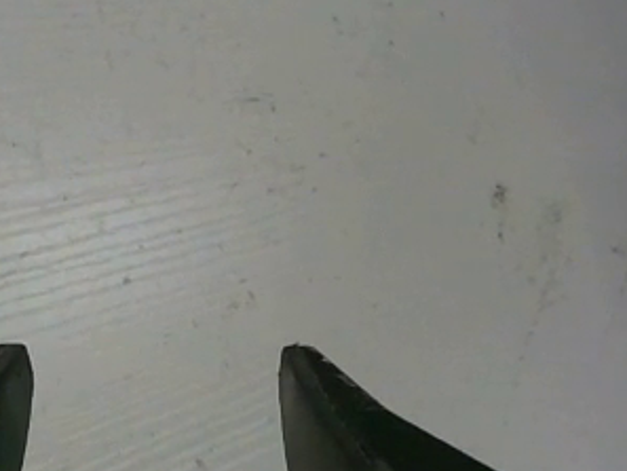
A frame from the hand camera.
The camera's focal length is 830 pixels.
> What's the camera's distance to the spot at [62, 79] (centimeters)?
25.3 cm
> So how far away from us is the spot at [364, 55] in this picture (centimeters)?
33.1 cm
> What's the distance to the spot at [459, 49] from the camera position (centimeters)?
36.3 cm
